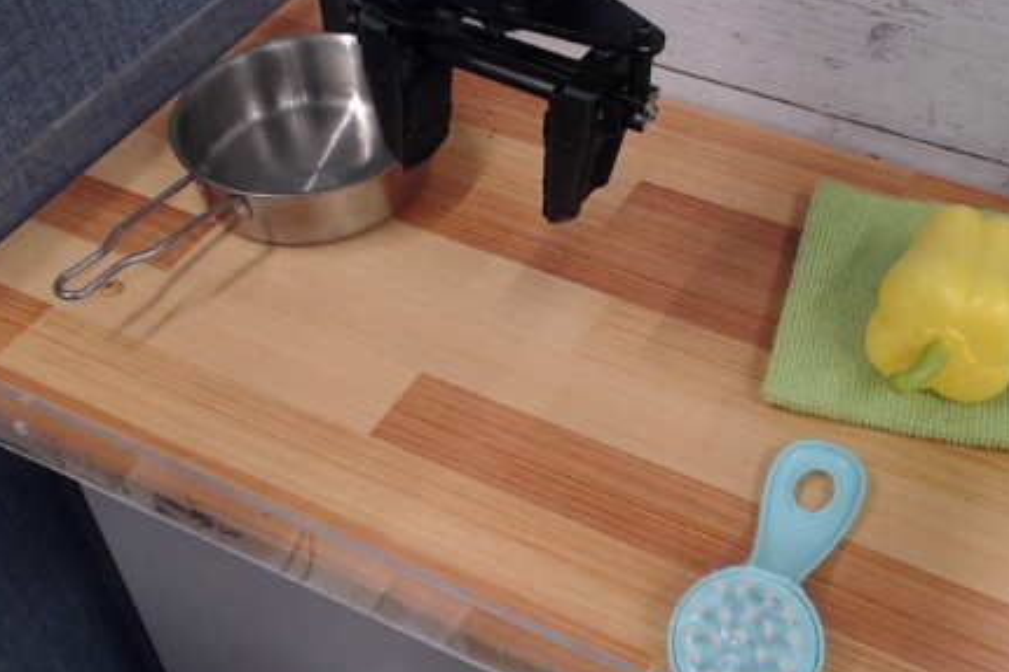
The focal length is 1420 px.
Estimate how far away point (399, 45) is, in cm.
41.4
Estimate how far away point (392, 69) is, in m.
0.419
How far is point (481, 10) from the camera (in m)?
0.392
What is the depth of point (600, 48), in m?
0.402
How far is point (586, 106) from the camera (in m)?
0.392
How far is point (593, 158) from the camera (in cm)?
40.5
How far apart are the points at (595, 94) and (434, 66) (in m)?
0.070
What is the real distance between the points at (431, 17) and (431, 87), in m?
0.026
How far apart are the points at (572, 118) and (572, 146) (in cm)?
0.9
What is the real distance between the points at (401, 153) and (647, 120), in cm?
8.5
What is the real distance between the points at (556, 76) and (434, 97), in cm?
5.7
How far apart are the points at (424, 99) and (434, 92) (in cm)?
0.5
